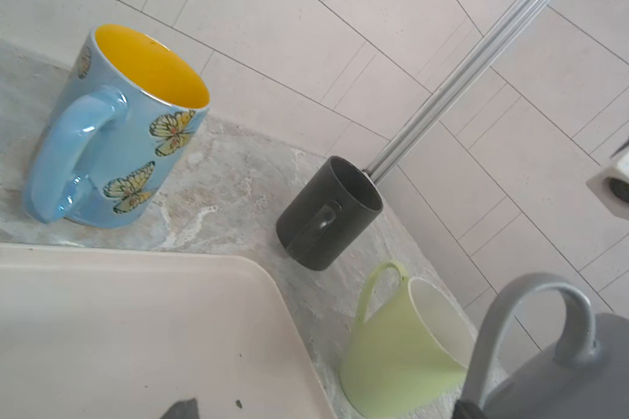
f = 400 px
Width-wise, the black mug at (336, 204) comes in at 7.5 centimeters.
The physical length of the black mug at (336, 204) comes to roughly 13.1 centimeters.
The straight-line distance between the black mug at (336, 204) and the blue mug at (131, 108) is 22.0 centimeters.
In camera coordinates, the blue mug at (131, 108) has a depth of 24.6 centimeters.
